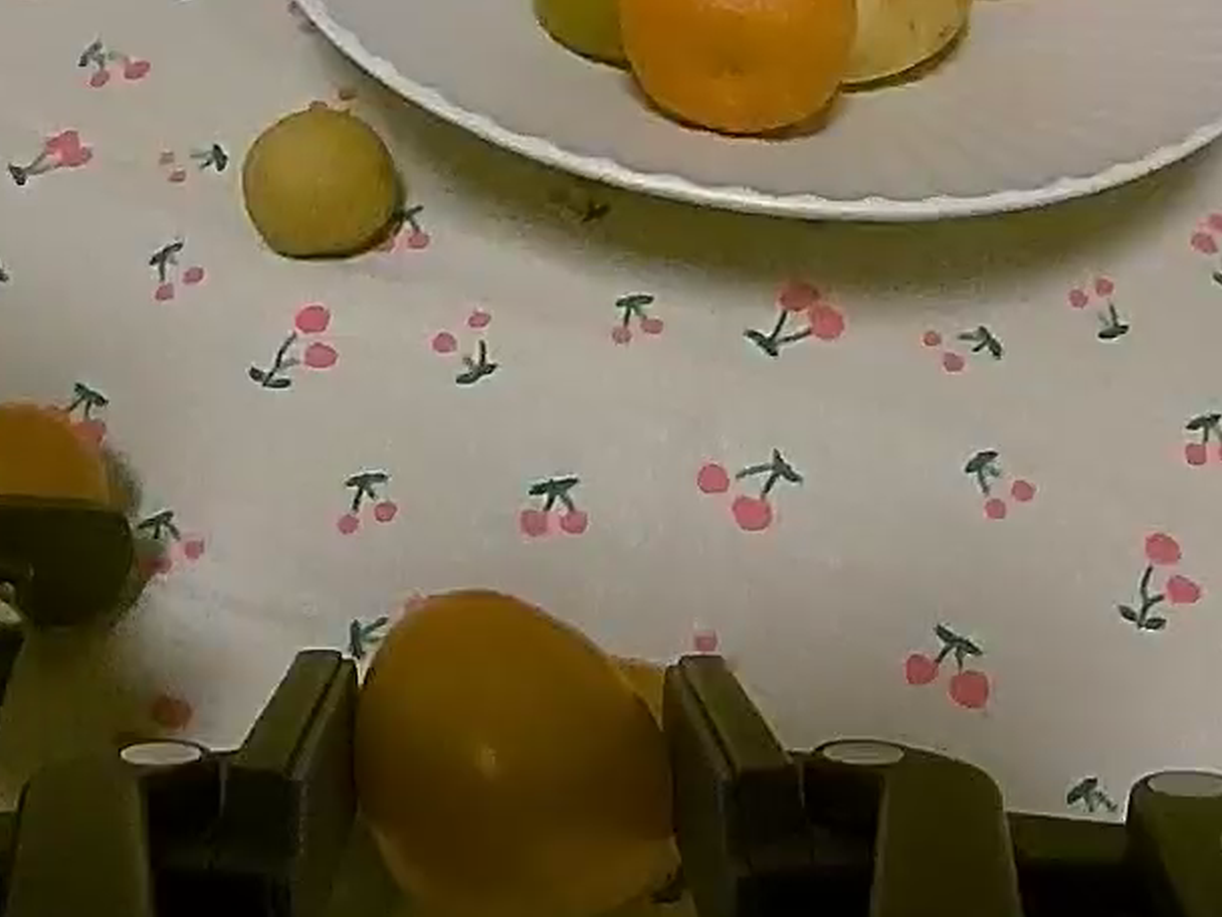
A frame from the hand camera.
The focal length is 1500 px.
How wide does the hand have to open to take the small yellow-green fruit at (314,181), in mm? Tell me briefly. Looks like 27 mm.
